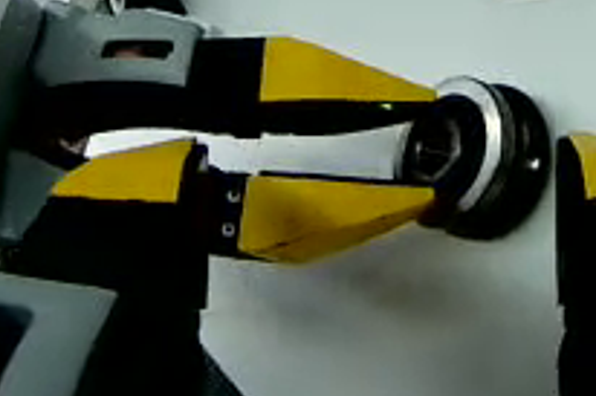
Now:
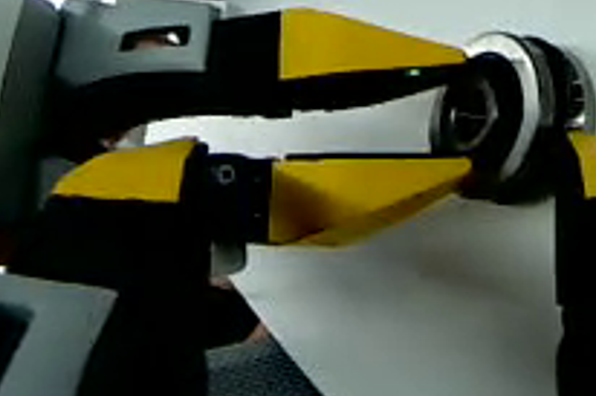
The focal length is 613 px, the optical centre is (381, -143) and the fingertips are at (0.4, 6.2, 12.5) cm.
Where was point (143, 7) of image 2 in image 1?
[124, 18]
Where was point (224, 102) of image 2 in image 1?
[197, 117]
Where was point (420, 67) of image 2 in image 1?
[393, 102]
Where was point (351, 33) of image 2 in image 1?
[331, 64]
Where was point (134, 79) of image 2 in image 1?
[112, 86]
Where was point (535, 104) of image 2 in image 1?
[498, 145]
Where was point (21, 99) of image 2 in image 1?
out of view
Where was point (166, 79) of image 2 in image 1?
[144, 89]
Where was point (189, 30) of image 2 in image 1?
[172, 45]
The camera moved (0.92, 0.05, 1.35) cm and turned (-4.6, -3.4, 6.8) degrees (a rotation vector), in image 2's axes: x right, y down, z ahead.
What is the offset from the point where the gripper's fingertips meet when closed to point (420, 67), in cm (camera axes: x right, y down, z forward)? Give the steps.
In image 1: (393, 102)
Lens distortion: large, but it mostly cancels out here
Without the rotation = (393, 102) rotated by (4.6, 3.4, -6.8) degrees = (454, 42)
Shift in x = 454 - 420 = 34 px
Pixels from centre = 454 - 381 = 73 px
Depth = (focal length × move right - pixels from centre × move ahead) / shift = (613 × 0.92 - 73 × 1.35) / 34 = (563.96 - 98.55) / 34 = 465.41 / 34 = 13.7 cm
Right of the camera ≈ 0.9 cm
Down from the camera ≈ 4.9 cm
Offset = (right, down, depth) - fingertips = (0.9, 4.9, 13.7) - (0.4, 6.2, 12.5) = (0.5, -1.3, 1.2) cm
Would the fingertips close on that exact spot? maybe
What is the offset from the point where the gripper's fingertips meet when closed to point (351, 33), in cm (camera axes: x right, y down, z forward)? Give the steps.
In image 1: (331, 64)
Lens distortion: small
Without the rotation = (331, 64) rotated by (4.6, 3.4, -6.8) degrees = (389, 12)
Shift in x = 389 - 351 = 38 px
Pixels from centre = 389 - 381 = 8 px
Depth = (focal length × move right - pixels from centre × move ahead) / shift = (613 × 0.92 - 8 × 1.35) / 38 = (563.96 - 10.8) / 38 = 553.16 / 38 = 14.6 cm
Right of the camera = (x - centre x) × depth / focal length = (351 - 381) × 14.6 / 613 = -0.7 cm
Down from the camera = (y - centre y) × depth / focal length = (33 - (-143)) × 14.6 / 613 = 4.2 cm
Offset = (right, down, depth) - fingertips = (-0.7, 4.2, 14.6) - (0.4, 6.2, 12.5) = (-1.1, -2.0, 2.1) cm
Would the fingertips close on that exact spot? no
